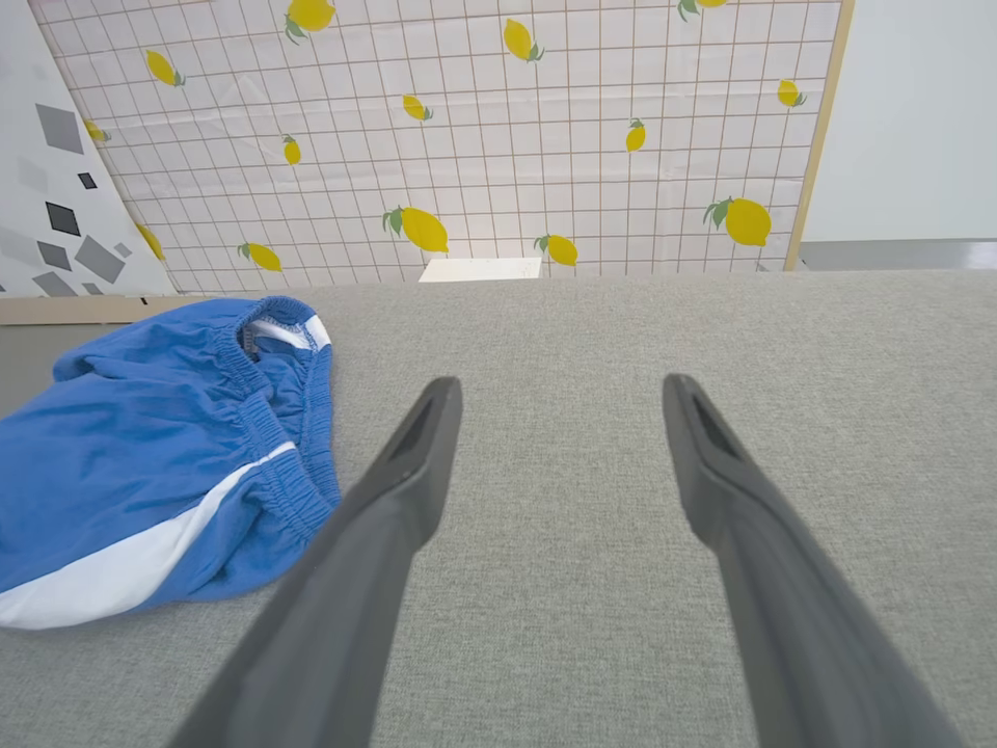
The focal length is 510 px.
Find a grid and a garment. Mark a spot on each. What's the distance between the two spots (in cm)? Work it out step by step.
Grid: pixel (517, 167), depth: about 87.8 cm
Garment: pixel (143, 497), depth: about 22.5 cm
Offset across the image: about 41.2 cm
Depth offset = 87.8 - 22.5 = 65.3 cm
Distance = sqrt(offset across the image^2 + depth offset^2) = sqrt(41.2^2 + 65.3^2) = 77.2 cm
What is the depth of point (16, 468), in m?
0.21
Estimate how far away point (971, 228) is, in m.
1.04
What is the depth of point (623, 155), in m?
0.85
